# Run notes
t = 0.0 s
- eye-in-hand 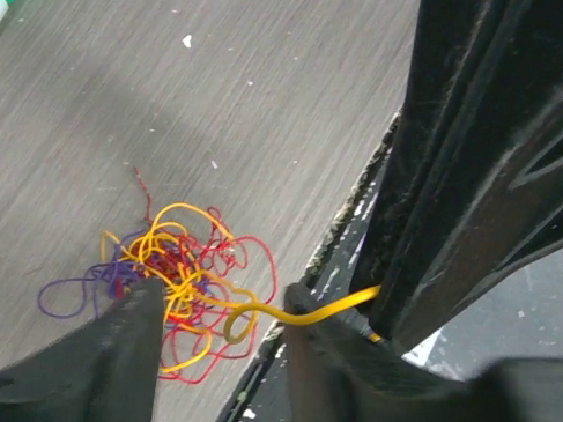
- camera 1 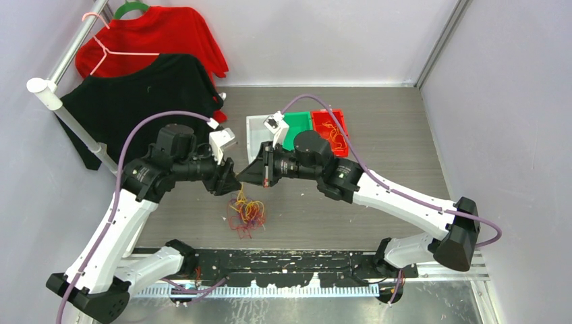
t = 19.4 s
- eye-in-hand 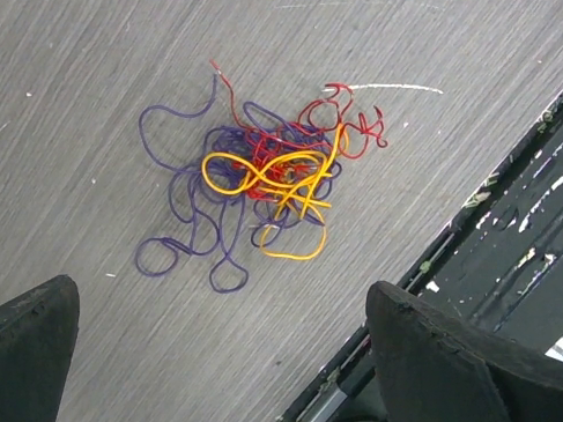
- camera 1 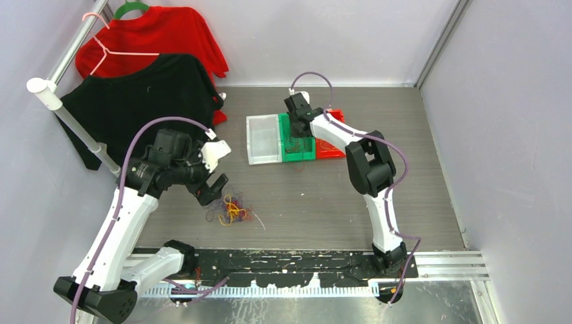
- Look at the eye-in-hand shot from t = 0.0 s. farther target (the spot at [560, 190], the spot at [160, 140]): the spot at [160, 140]
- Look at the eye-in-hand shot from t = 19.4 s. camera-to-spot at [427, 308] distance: 12 centimeters
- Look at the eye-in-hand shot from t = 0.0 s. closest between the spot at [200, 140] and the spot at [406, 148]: the spot at [406, 148]
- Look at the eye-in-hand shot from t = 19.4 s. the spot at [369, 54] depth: 34 centimeters
